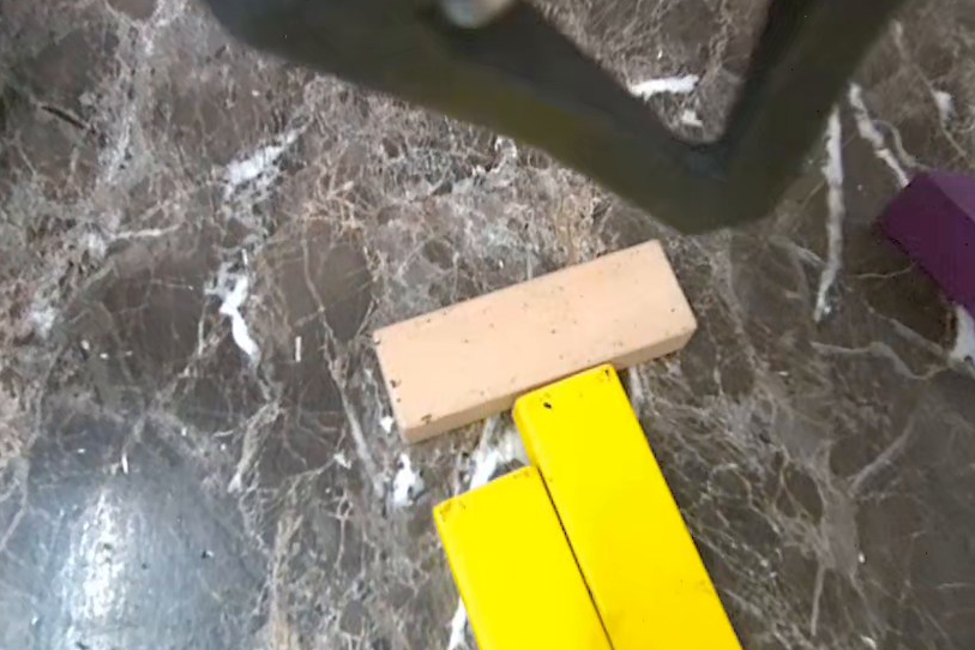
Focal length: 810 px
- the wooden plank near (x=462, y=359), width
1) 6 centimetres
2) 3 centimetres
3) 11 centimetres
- 2
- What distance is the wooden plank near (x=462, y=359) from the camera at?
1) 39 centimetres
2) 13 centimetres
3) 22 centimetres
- 3
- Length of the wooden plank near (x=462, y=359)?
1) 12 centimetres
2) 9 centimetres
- 2
